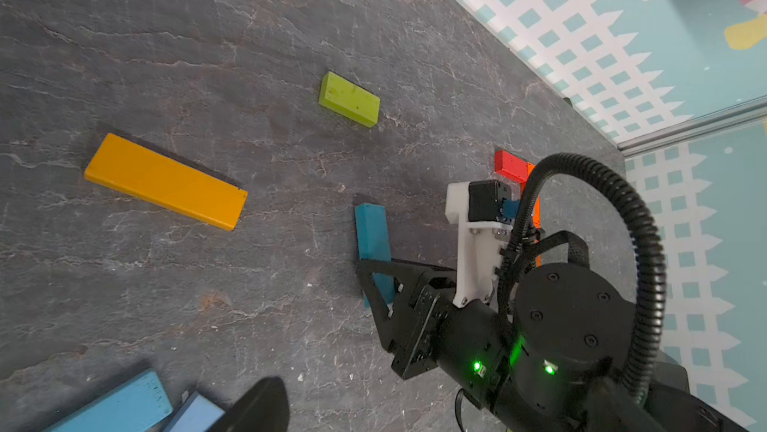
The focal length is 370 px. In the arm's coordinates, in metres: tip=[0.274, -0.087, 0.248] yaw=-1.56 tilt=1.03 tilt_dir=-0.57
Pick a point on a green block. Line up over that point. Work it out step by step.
Green block: pixel (351, 101)
Spot straight below the gripper: (211, 354)
Error right in the image ≈ 0.082 m
Error up in the image ≈ 0.219 m
Image right, in the arm's axes = (cos(yaw), sin(yaw)) = (cos(-1.56), sin(-1.56)) = (0.011, -1.000)
Image up, in the arm's axes = (-sin(yaw), cos(yaw)) = (1.000, 0.011)
Move = error right * image right + error up * image up = 0.082 * (0.011, -1.000) + 0.219 * (1.000, 0.011) = (0.220, -0.080) m
Goal = tip + move = (0.274, -0.087) + (0.220, -0.080) = (0.494, -0.167) m
Distance to move = sqrt(0.220^2 + (-0.080)^2) = 0.234 m
Lined up to begin with (within 0.02 m)? 0.234 >= 0.02, so no
